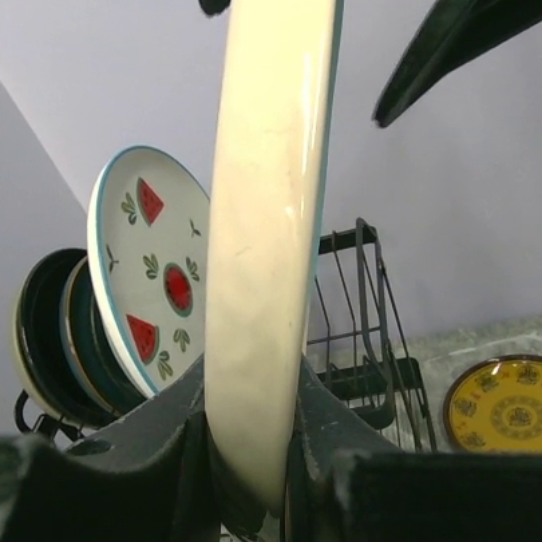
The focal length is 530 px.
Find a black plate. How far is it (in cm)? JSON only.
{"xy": [43, 355], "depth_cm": 36.3}
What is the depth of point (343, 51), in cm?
50.6
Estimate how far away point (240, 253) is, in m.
0.073
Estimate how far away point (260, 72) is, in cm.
7.0
